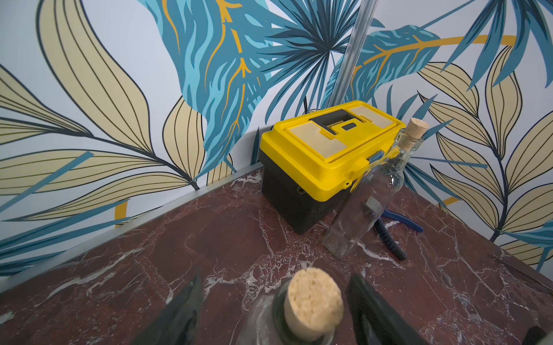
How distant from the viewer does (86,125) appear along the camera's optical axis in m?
0.274

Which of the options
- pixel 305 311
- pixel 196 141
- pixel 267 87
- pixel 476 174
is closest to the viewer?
pixel 305 311

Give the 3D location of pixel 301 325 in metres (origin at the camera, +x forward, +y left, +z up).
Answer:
(0.072, -0.010, -0.054)

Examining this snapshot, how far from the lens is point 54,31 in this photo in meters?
0.214

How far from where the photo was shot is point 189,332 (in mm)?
81

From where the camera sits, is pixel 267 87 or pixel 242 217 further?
pixel 267 87

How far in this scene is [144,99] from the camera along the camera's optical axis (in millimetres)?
308

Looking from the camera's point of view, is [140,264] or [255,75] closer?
[140,264]

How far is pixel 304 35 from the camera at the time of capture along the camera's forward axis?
18.64 inches

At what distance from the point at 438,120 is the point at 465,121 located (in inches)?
2.11

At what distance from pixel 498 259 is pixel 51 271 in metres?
0.902

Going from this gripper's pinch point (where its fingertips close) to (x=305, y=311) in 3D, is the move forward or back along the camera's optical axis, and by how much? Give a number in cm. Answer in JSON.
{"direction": "back", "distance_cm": 2.1}

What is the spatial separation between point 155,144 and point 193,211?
14.7 centimetres

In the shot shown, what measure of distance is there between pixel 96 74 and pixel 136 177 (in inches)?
6.71

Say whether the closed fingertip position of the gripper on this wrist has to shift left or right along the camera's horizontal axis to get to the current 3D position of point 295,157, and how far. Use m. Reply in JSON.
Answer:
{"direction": "right", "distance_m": 0.034}

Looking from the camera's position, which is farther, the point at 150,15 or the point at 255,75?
the point at 255,75

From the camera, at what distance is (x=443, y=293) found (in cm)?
38.2

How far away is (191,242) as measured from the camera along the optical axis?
1.210 ft

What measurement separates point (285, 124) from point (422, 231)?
431 mm

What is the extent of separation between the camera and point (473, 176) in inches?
20.33

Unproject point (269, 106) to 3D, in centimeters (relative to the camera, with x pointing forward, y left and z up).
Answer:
(51.6, 1.7, 16.4)

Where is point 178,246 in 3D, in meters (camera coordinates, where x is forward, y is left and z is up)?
(0.360, 0.182, -0.130)

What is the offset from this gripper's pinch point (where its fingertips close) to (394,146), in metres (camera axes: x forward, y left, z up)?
(0.171, -0.163, 0.083)

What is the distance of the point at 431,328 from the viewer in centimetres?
33.3

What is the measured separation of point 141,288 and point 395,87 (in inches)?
29.58

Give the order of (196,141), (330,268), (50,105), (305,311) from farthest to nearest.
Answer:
(196,141), (330,268), (50,105), (305,311)

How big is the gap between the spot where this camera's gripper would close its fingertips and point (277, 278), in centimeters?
28.5
